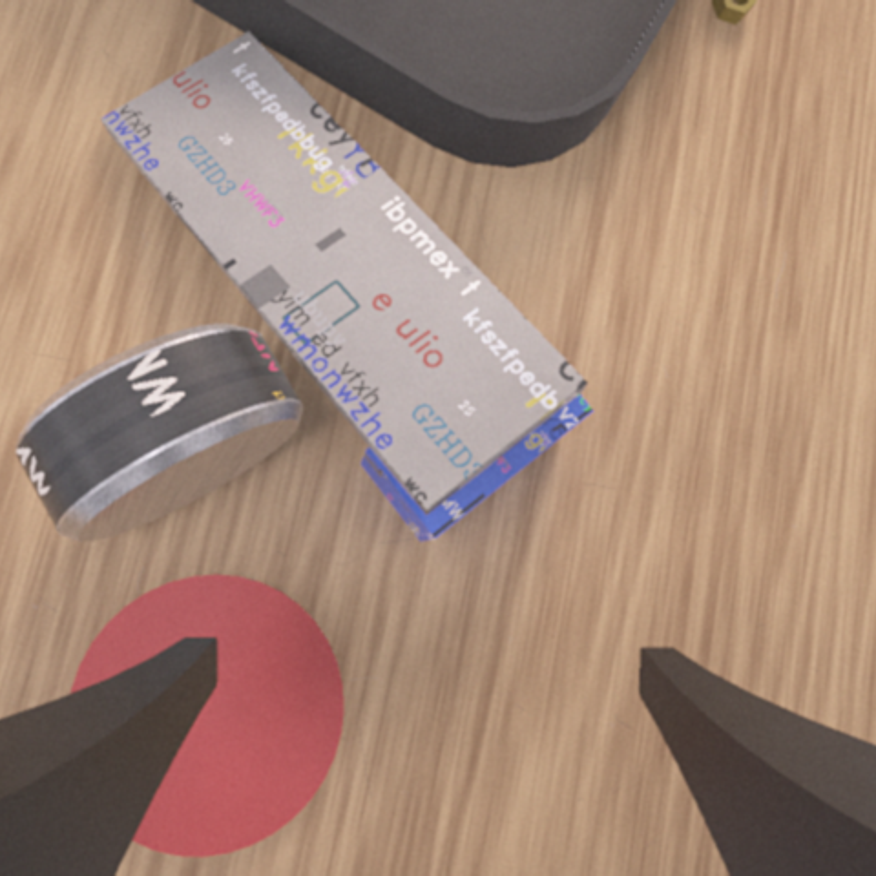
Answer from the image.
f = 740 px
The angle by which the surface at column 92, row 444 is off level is 22 degrees.
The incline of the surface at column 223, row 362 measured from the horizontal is 38 degrees.
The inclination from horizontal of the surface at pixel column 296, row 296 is 13 degrees.
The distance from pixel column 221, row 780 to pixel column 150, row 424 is 0.140 m.
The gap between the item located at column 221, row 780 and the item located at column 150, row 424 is 0.024 m.
